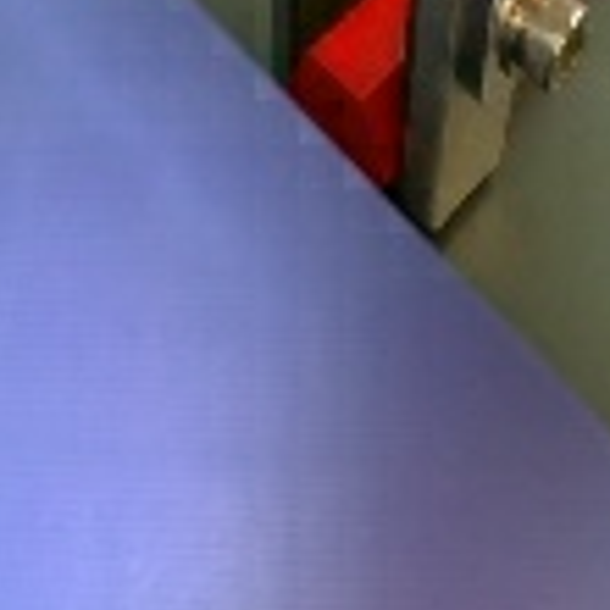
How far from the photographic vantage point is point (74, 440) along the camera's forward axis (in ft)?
0.229

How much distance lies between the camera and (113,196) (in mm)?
80

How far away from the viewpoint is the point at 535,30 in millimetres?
108

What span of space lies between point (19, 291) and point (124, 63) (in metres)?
0.022

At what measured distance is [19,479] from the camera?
69 mm

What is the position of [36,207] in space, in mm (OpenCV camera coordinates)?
(-25, -7, 80)

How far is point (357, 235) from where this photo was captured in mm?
77

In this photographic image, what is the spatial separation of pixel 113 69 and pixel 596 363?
8.2 centimetres

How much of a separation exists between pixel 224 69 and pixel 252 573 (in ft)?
0.130

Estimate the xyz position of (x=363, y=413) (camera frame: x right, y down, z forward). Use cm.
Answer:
(0.5, 0.6, 7.0)

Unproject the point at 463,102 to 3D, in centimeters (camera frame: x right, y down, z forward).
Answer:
(2.3, -2.2, 12.4)

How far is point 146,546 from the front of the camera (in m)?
0.066

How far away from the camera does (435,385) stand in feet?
0.232

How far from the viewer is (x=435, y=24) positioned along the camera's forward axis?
0.376 ft

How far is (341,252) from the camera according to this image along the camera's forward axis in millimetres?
77
